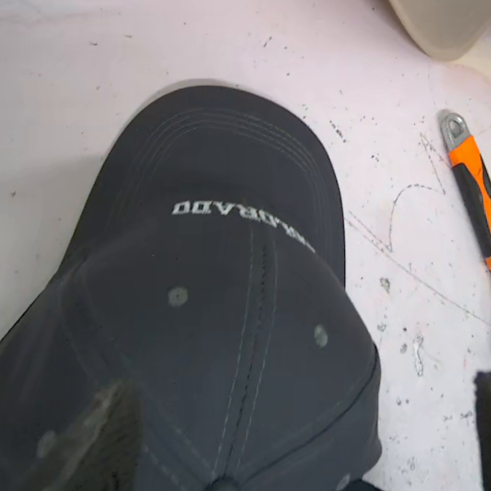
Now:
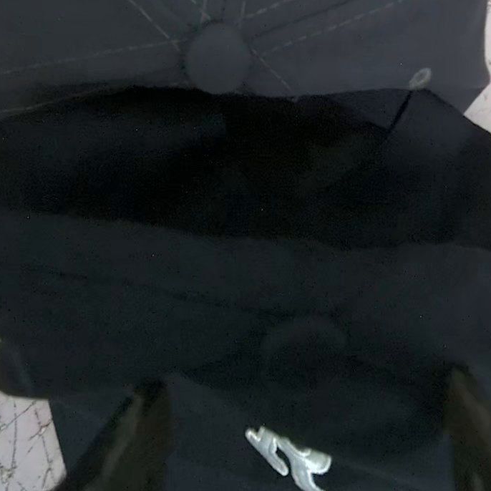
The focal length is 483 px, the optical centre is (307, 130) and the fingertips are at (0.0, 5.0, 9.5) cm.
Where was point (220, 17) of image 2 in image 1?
[223, 474]
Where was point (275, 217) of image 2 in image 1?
out of view
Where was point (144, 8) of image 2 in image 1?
[174, 474]
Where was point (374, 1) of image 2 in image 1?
[314, 444]
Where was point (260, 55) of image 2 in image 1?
out of view
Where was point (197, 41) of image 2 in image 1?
out of view
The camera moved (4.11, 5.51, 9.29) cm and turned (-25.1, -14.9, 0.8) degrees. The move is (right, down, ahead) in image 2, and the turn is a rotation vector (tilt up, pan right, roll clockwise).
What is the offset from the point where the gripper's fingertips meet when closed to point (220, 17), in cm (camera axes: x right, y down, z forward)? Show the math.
In image 1: (223, 474)
Lens distortion: small, but non-square pixels can throw off triangulation
Depth by eye: about 11.2 cm
Right of the camera = (x - centre x) * depth / focal length = (220 - 307) * 11.2 / 483 = -2.0 cm
Down from the camera = (y - centre y) * depth / focal length = (17 - 130) * 11.2 / 483 = -2.6 cm
From the fingertips = (right, down, depth) - fingertips = (-2.0, -2.6, 11.2) - (0.0, 5.0, 9.5) = (-2.0, -7.6, 1.7) cm
Between the fingers? no
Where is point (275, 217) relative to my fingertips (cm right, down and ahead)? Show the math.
In image 1: out of view, so can't triangulate
Depth by eye: about 11.7 cm
Right of the camera = (x - centre x) * depth / focal length = (275 - 307) * 11.7 / 483 = -0.8 cm
Down from the camera = (y - centre y) * depth / focal length = (217 - 130) * 11.7 / 483 = 2.1 cm
From the fingertips = (right, down, depth) - fingertips = (-0.8, 2.1, 11.7) - (0.0, 5.0, 9.5) = (-0.8, -2.9, 2.2) cm
Between the fingers? no
